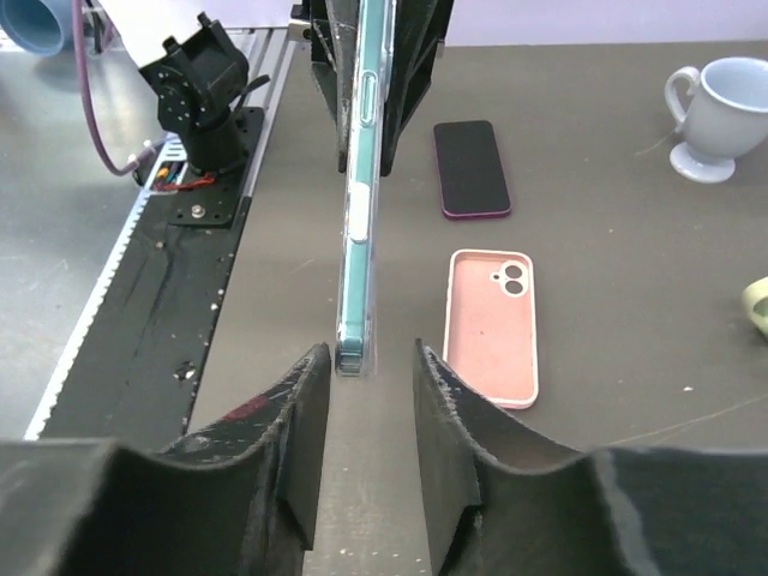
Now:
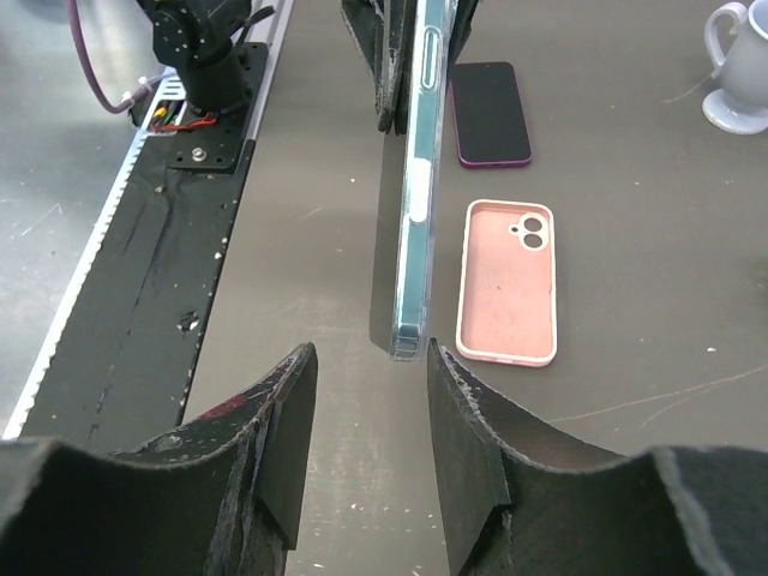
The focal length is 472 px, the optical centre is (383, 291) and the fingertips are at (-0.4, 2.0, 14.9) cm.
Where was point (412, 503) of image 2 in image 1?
[400, 548]
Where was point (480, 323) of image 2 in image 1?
[464, 367]
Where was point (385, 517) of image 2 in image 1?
[374, 562]
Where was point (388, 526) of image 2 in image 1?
[377, 571]
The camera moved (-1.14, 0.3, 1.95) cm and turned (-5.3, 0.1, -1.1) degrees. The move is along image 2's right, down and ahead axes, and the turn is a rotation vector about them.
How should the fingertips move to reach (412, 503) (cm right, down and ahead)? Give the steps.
Match in image 1: (400, 548)
Lens distortion: small
With the camera's turn undone = (400, 548) rotated by (5.3, -0.1, 1.1) degrees = (394, 494)
Shift in x = 394 - 412 = -18 px
Pixels from centre = 394 - 383 = 11 px
Depth = (focal length * move right - pixels from centre * move ahead) / shift = (472 * (-1.14) - 11 * 1.95) / (-18) = (-538.08 - 21.45) / (-18) = -559.53 / (-18) = 31.1 cm
Right of the camera = (x - centre x) * depth / focal length = (412 - 383) * 31.1 / 472 = 1.9 cm
Down from the camera = (y - centre y) * depth / focal length = (503 - 291) * 31.1 / 472 = 14.0 cm
From the fingertips = (right, down, depth) - fingertips = (1.9, 14.0, 31.1) - (-0.4, 2.0, 14.9) = (2.3, 12.0, 16.2) cm
Is that point where the fingertips would close? no
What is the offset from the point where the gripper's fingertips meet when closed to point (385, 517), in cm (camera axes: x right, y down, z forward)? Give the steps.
Match in image 1: (374, 562)
Lens distortion: small
With the camera's turn undone = (374, 562) rotated by (5.3, -0.1, 1.1) degrees = (369, 507)
Shift in x = 369 - 385 = -16 px
Pixels from centre = 369 - 383 = -14 px
Depth = (focal length * move right - pixels from centre * move ahead) / shift = (472 * (-1.14) - (-14) * 1.95) / (-16) = (-538.08 - (-27.3)) / (-16) = -510.78 / (-16) = 31.9 cm
Right of the camera = (x - centre x) * depth / focal length = (385 - 383) * 31.9 / 472 = 0.1 cm
Down from the camera = (y - centre y) * depth / focal length = (517 - 291) * 31.9 / 472 = 15.3 cm
From the fingertips = (right, down, depth) - fingertips = (0.1, 15.3, 31.9) - (-0.4, 2.0, 14.9) = (0.5, 13.3, 17.0) cm
Is that point where the fingertips would close? no
